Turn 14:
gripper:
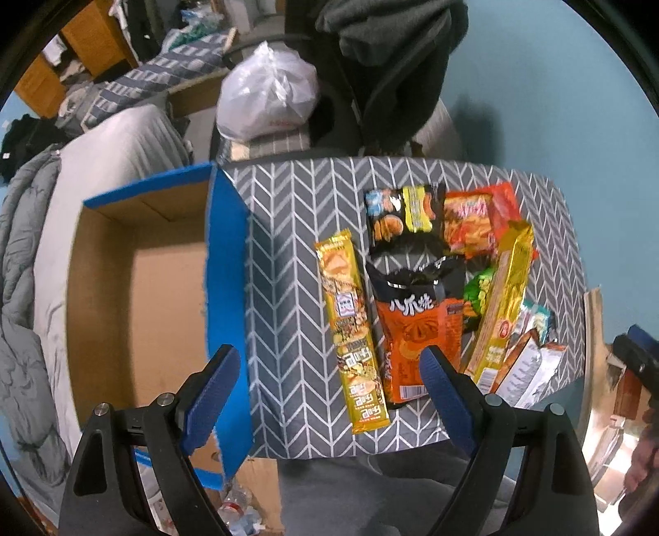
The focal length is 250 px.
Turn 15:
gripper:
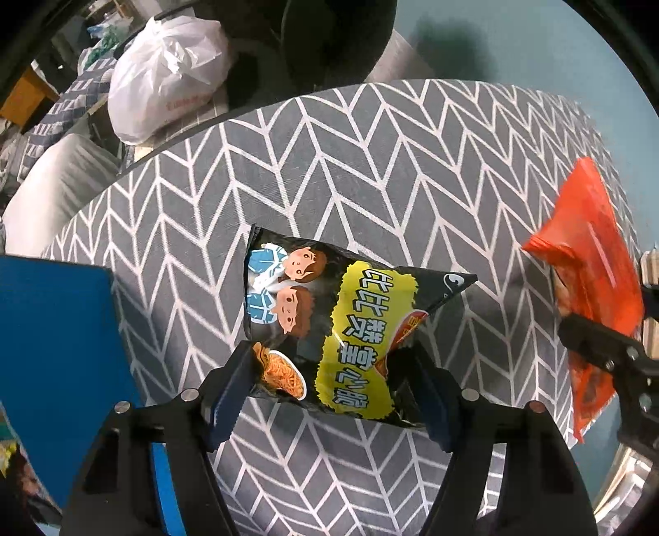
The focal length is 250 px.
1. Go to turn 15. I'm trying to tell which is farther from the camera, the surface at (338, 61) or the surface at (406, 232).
The surface at (338, 61)
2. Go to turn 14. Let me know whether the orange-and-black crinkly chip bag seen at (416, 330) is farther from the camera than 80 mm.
Yes
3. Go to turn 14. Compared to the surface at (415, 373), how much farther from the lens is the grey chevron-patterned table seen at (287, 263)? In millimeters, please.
69 mm
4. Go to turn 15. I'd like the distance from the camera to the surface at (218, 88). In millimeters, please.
312 mm
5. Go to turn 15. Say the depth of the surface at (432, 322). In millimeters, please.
128 mm
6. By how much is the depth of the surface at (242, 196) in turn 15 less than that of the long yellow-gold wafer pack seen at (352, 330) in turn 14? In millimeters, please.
119 mm
